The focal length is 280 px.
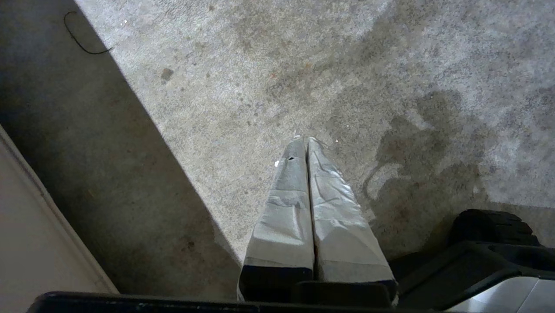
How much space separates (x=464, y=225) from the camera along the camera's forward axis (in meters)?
0.478

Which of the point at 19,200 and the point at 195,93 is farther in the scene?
the point at 195,93

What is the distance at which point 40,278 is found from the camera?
1.209ft

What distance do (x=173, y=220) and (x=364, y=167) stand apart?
379 millimetres

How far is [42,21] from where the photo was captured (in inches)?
20.10

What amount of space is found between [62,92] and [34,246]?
29.4 centimetres

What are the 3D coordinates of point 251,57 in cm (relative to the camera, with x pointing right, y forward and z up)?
(-4.5, 49.7, 17.3)

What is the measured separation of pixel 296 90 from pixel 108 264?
1.680 ft

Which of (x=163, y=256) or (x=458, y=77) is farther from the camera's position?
(x=163, y=256)

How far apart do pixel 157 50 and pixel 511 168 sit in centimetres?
66.5

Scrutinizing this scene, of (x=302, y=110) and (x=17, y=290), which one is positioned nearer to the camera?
(x=17, y=290)

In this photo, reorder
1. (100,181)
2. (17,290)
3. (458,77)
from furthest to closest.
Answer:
(100,181) > (458,77) > (17,290)

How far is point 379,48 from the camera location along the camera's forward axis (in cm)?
48.4

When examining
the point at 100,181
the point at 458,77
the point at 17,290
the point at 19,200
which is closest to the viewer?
the point at 17,290

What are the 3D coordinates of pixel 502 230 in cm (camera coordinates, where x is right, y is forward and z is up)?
(33.1, 41.0, -10.9)

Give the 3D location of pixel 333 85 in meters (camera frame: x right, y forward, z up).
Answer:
(0.098, 0.497, 0.124)

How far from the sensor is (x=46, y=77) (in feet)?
1.722

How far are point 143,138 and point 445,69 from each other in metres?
0.553

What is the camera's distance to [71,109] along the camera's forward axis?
531 mm

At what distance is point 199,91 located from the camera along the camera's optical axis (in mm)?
511

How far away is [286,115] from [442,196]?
323 millimetres

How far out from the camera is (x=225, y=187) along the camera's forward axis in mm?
535

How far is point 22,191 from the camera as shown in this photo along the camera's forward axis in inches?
15.30
